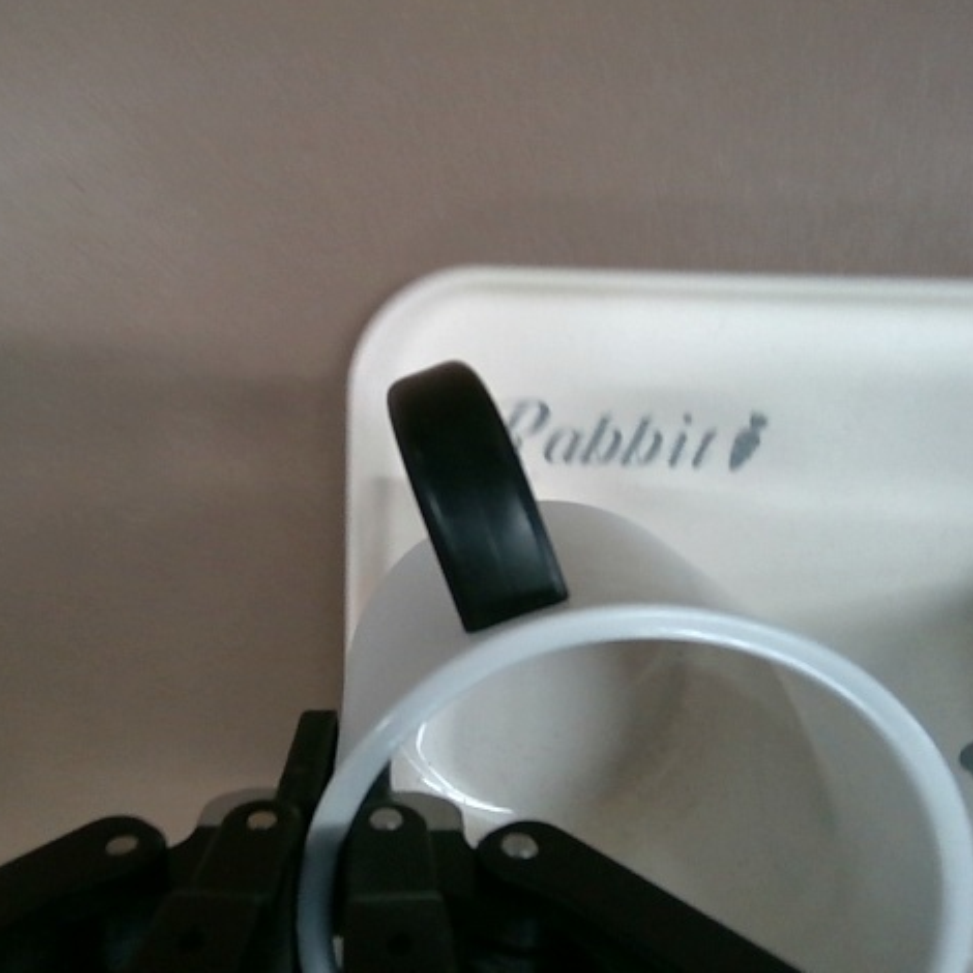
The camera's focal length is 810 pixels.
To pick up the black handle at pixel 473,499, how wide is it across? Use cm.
1.4 centimetres
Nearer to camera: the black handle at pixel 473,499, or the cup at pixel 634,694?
the black handle
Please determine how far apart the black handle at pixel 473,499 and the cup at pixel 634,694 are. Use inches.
4.0 inches
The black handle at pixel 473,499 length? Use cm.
3.5 centimetres
